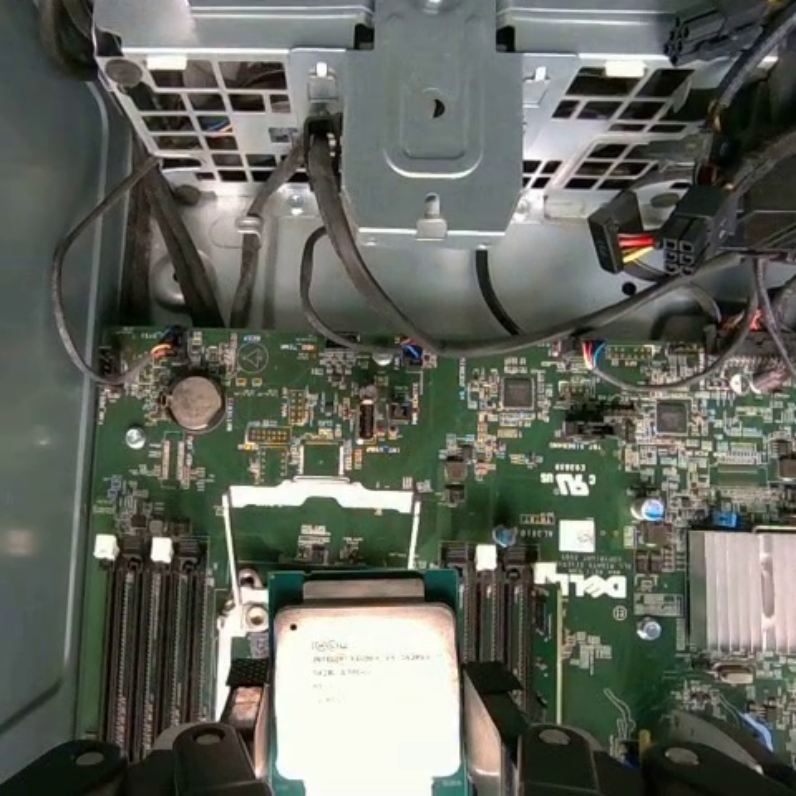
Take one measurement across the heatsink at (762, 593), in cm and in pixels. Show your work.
True span ≈ 4.1 cm
Edges: (762, 534), (762, 652)
Span in pixels = 652 - 534 = 118 px
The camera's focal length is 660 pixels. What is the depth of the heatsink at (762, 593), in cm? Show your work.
Distance = focal length * true span / span in pixels = 660 * 4.1 / 118 = 22.9 cm
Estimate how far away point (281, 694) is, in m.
0.147
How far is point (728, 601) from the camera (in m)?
0.230
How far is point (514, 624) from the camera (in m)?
0.239
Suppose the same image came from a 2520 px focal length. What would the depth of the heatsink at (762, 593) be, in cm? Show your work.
Distance = focal length * true span / span in pixels = 2520 * 4.1 / 118 = 87.6 cm
